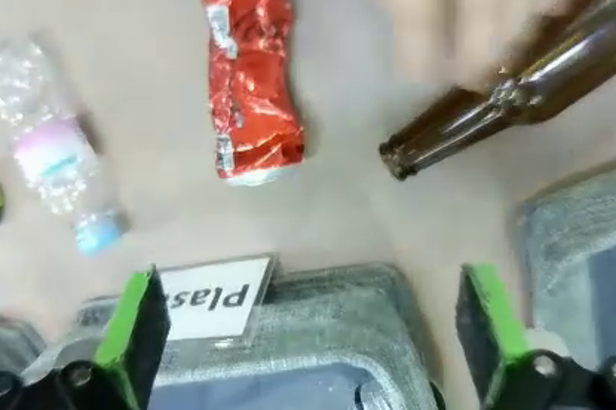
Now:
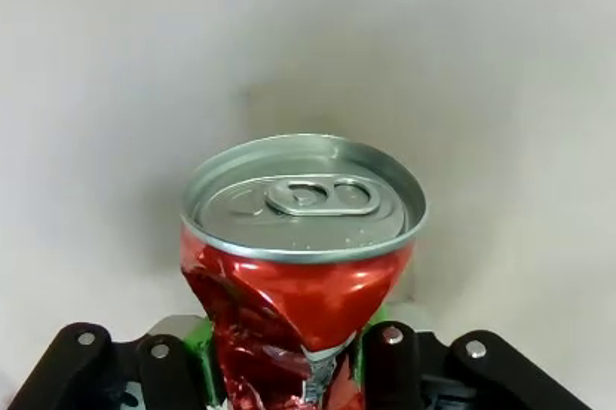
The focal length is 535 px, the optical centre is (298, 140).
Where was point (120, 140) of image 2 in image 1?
out of view
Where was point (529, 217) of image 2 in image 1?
[362, 9]
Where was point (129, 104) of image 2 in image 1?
out of view
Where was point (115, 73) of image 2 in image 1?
out of view
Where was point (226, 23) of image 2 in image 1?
out of view
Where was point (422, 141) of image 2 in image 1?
out of view
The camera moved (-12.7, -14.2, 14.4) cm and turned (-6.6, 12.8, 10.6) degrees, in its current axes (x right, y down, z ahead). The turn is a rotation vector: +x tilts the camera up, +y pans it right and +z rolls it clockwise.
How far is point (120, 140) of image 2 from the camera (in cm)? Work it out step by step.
Match in image 1: out of view, so can't triangulate
Depth by eye ~ 15.9 cm
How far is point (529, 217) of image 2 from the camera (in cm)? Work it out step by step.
Match in image 1: (362, 9)
Lens distortion: too large to triangulate
Depth by eye ~ 16.6 cm
